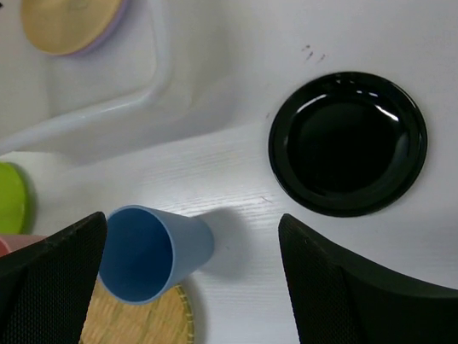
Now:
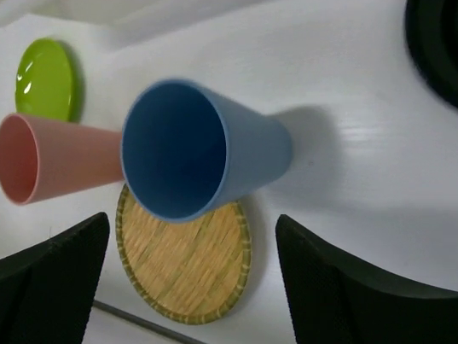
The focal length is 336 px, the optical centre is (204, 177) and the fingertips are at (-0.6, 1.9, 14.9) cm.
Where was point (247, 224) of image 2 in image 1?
[188, 300]
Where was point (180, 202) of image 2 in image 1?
[141, 288]
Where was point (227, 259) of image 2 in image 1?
[176, 332]
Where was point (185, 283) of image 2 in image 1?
out of view
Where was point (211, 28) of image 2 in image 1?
[144, 156]
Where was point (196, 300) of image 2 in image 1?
out of view
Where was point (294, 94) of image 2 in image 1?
[210, 200]
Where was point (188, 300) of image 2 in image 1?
out of view
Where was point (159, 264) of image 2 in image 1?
out of view
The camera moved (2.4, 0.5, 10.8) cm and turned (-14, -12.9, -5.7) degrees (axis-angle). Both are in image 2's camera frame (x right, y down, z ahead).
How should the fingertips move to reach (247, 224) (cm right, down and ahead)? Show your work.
In image 1: (188, 300)
Lens distortion: small
Without the rotation = (188, 300) rotated by (14, 12.9, 5.7) degrees = (256, 215)
Shift in x = 256 - 247 = 9 px, too small to triangulate
Estimated depth ~ 30.0 cm
Right of the camera = (x - centre x) * depth / focal length = (247 - 204) * 30.0 / 336 = 3.8 cm
Down from the camera = (y - centre y) * depth / focal length = (224 - 177) * 30.0 / 336 = 4.2 cm
Offset = (right, down, depth) - fingertips = (3.8, 4.2, 30.0) - (-0.6, 1.9, 14.9) = (4.4, 2.3, 15.1) cm
Is that point where the fingertips would close? no
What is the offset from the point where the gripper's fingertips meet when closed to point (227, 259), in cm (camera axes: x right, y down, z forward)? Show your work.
In image 1: (176, 332)
Lens distortion: small, but there's too little parallax to triangulate reliably
Estimated depth ~ 31.7 cm
Right of the camera = (x - centre x) * depth / focal length = (227 - 204) * 31.7 / 336 = 2.2 cm
Down from the camera = (y - centre y) * depth / focal length = (259 - 177) * 31.7 / 336 = 7.7 cm
Offset = (right, down, depth) - fingertips = (2.2, 7.7, 31.7) - (-0.6, 1.9, 14.9) = (2.8, 5.8, 16.8) cm
Is that point where the fingertips would close? no
